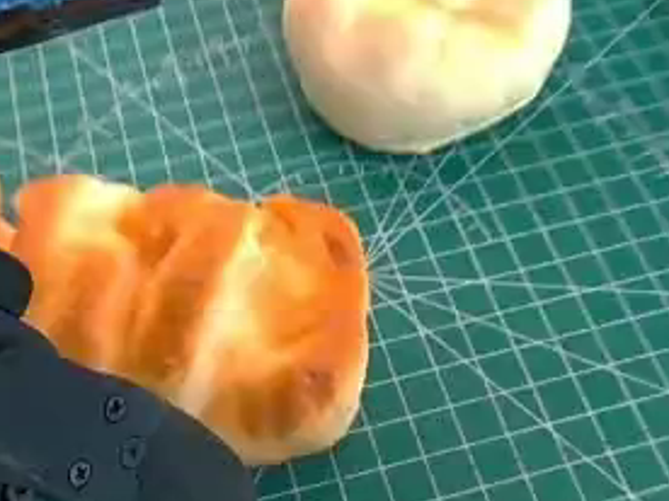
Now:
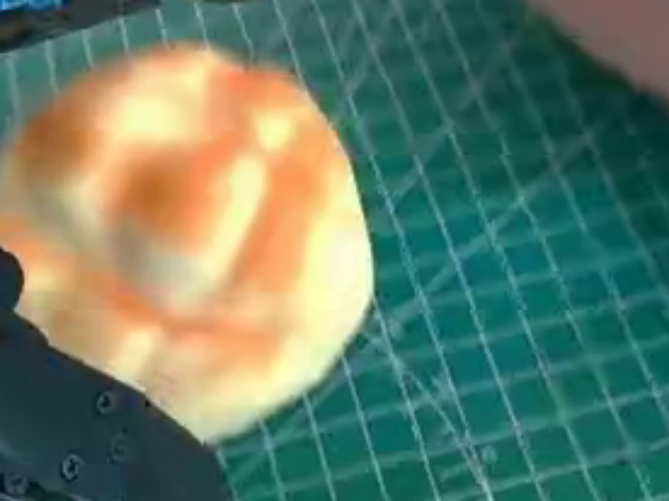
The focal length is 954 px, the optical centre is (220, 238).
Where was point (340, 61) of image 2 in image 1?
out of view
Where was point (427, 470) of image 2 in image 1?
[621, 156]
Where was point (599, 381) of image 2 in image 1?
out of view
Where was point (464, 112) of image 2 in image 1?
out of view
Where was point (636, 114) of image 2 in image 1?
out of view
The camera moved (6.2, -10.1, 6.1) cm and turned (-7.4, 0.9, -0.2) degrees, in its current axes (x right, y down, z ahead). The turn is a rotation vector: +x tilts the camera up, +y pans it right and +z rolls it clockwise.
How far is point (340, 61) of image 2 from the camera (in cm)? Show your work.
Same point in image 1: out of view, so can't triangulate
Depth ~ 23.5 cm
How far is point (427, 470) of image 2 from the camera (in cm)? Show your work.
Same point in image 1: (621, 156)
Lens distortion: small
Corrected for the turn = (621, 156) rotated by (7.4, -0.9, 0.2) degrees = (612, 32)
Parallax in y = 32 - 470 = -438 px
Pixels from centre = 32 - 238 = -206 px
Depth = (focal length * move down - pixels from centre * move ahead) / parallax = (954 * (-10.1) - (-206) * 6.1) / (-438) = (-9635.4 - (-1256.6)) / (-438) = -8378.8 / (-438) = 19.1 cm
